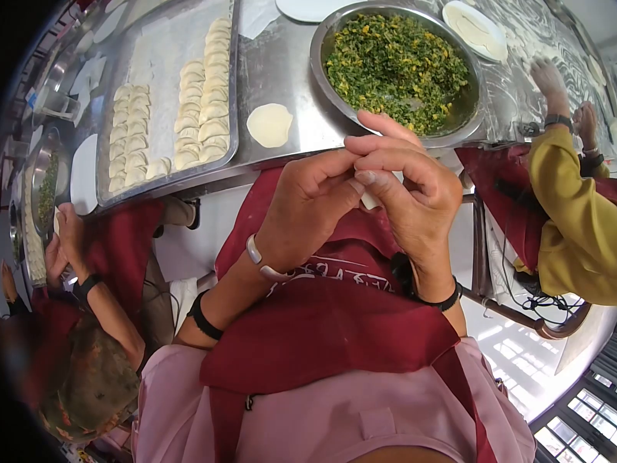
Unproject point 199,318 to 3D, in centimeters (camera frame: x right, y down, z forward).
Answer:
(-12.6, 9.6, 23.7)

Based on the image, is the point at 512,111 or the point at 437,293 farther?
the point at 512,111

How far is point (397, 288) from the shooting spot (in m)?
0.309

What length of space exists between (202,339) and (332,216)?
0.662ft

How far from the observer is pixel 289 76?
348mm

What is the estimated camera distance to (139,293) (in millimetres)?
453

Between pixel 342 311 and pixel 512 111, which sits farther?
pixel 512 111

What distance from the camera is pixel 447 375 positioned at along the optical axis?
0.497 ft

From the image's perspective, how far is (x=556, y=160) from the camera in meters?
0.209

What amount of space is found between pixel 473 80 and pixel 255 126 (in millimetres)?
381

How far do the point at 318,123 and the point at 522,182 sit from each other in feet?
1.551

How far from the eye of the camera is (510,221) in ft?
1.371

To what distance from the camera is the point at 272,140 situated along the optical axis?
1.158 feet

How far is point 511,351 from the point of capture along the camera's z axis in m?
2.684

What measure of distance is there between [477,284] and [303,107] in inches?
26.71

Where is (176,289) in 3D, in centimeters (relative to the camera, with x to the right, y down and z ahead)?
(-38.2, 16.2, 58.9)

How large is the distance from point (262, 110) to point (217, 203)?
2.358 feet

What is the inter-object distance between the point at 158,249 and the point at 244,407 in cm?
113.5

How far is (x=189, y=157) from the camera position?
351 mm

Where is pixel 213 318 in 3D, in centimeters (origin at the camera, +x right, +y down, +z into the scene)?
(-10.1, 8.9, 22.3)
